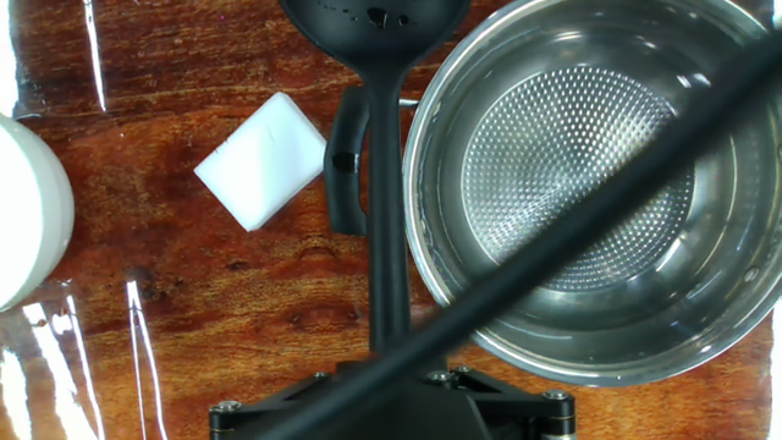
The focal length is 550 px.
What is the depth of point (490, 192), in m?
0.474
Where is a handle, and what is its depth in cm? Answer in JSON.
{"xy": [348, 132], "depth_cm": 37.9}
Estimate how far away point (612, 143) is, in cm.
46.2
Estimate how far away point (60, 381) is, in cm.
53.8
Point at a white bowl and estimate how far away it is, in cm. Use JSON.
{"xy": [37, 194], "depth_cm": 42.8}
